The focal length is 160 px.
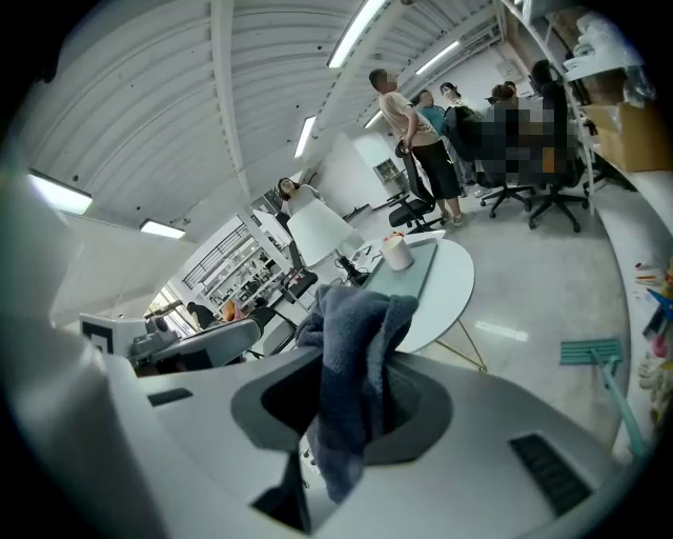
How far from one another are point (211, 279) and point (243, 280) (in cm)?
86.2

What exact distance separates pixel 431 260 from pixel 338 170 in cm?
494.2

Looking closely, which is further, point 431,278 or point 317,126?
point 317,126

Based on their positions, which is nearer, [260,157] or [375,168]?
[260,157]

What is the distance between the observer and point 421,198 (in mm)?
1555

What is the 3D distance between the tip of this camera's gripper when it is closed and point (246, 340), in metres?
0.076

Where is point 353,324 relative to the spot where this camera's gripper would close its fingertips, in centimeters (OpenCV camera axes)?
(1.3, -2.1, -2.2)

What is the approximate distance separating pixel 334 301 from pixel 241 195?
167.80 inches

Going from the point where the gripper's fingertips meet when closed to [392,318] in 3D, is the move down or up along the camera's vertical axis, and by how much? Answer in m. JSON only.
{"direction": "up", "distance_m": 0.022}

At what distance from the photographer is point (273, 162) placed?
3055 mm

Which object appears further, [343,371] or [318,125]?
[318,125]

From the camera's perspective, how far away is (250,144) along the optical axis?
212.1 centimetres

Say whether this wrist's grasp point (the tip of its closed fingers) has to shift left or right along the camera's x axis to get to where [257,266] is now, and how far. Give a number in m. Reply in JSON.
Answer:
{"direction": "left", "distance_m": 2.066}

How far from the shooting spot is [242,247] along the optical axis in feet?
11.564

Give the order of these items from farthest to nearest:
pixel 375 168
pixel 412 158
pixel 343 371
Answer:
pixel 375 168
pixel 412 158
pixel 343 371

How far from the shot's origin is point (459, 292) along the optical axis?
295mm

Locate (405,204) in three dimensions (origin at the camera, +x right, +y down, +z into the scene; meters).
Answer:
(0.658, -0.652, 1.522)

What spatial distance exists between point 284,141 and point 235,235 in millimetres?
2564

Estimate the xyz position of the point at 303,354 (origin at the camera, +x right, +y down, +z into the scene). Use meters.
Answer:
(-0.023, 0.052, 0.086)

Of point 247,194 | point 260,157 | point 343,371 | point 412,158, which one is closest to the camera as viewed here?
point 343,371

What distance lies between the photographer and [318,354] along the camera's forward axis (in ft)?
0.280

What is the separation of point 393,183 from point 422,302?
4.765m

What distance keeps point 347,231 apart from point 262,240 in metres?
3.722

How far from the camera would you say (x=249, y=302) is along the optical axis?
11.555 ft

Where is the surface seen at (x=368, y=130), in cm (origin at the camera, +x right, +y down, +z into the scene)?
(80.2, -418.1, 389.3)

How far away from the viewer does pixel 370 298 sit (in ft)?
0.321

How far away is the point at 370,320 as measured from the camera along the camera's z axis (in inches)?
3.42
